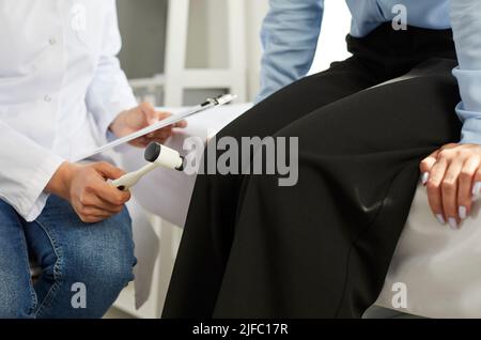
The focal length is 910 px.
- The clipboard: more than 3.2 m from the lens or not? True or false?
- false
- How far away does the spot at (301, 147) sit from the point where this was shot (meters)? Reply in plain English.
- Roughly 1.12 m.
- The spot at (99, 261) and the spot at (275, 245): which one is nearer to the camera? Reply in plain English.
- The spot at (275, 245) is the nearer one.
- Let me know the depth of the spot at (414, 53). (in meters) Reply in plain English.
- Estimated at 1.33 m.
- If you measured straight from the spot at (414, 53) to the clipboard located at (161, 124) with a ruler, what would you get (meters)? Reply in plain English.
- About 0.39 m, straight-line.
